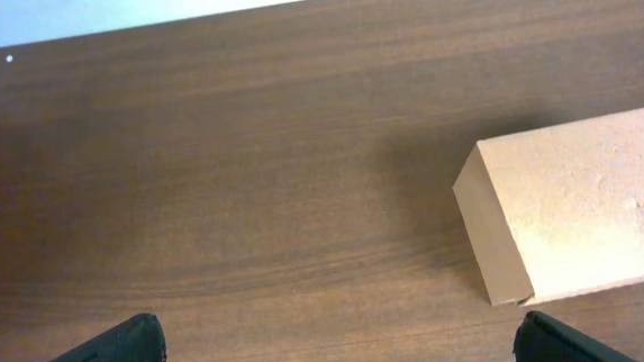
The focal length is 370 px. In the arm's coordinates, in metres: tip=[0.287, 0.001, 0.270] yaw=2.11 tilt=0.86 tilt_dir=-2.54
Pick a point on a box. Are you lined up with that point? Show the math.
Box: pixel (581, 191)
Where the gripper would land if lowered vertically: (364, 352)
Offset right in the picture: about 0.178 m
Offset up in the picture: about 0.118 m
Picture right, in the arm's axes = (cos(yaw), sin(yaw)) = (cos(2.11), sin(2.11)) = (-0.513, 0.858)
Picture up, in the arm's axes = (-sin(yaw), cos(yaw)) = (-0.858, -0.513)
Move = offset right * picture right + offset up * picture up = 0.178 * (-0.513, 0.858) + 0.118 * (-0.858, -0.513) = (-0.193, 0.092) m
Goal = tip + move = (0.287, 0.001) + (-0.193, 0.092) = (0.094, 0.093) m
Length of the move = sqrt((-0.193)^2 + 0.092^2) = 0.214 m
Lined up (within 0.02 m)? 0.214 >= 0.02, so no
